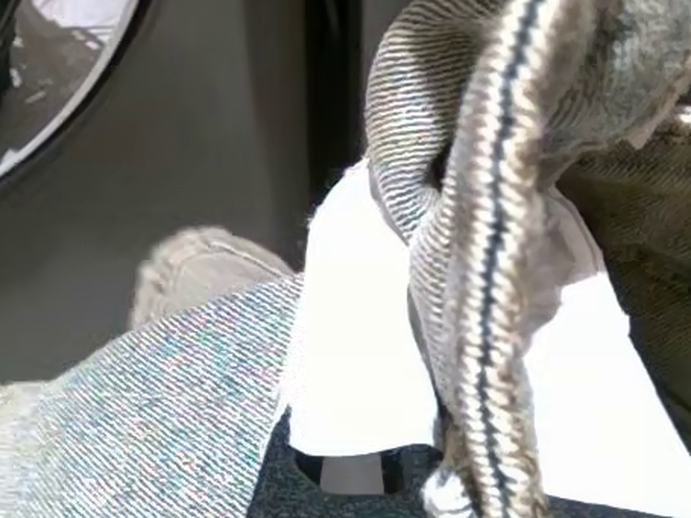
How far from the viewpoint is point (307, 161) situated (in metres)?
0.690

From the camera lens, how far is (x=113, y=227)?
0.664 meters

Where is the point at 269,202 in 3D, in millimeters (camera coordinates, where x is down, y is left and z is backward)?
(-40, 54, -688)

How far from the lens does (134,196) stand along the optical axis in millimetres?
649

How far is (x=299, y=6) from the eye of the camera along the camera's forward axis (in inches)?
23.74

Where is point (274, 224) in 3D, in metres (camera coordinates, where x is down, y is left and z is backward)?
(-0.026, 0.051, -0.703)

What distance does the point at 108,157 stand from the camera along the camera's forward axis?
0.622 metres

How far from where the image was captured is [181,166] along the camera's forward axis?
0.644 meters

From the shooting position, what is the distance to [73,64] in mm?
565

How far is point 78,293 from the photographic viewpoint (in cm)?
70.0

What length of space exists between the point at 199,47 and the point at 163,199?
0.391 feet

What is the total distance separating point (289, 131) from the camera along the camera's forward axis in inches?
25.99

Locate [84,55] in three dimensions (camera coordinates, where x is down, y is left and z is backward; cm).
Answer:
(-11.7, 15.0, -56.2)
